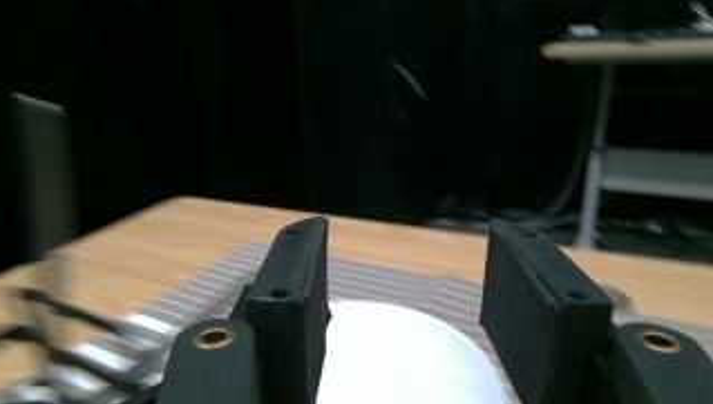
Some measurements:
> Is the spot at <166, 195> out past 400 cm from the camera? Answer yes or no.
no
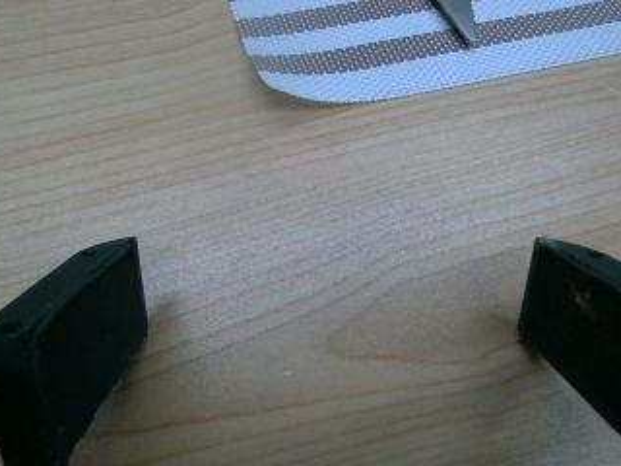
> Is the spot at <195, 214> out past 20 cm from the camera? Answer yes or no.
no
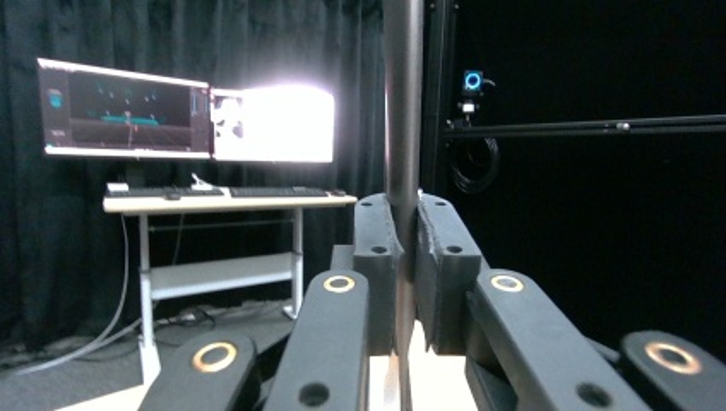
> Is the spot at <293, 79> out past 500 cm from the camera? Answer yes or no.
no
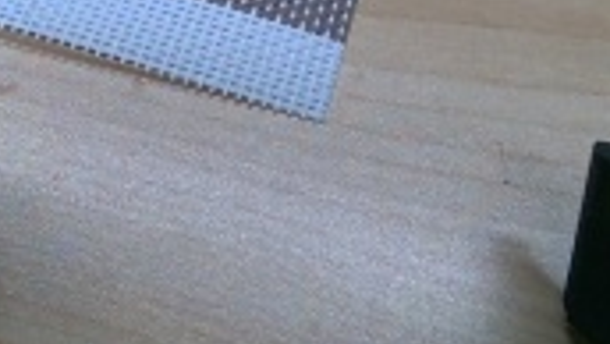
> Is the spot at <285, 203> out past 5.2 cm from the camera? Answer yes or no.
yes
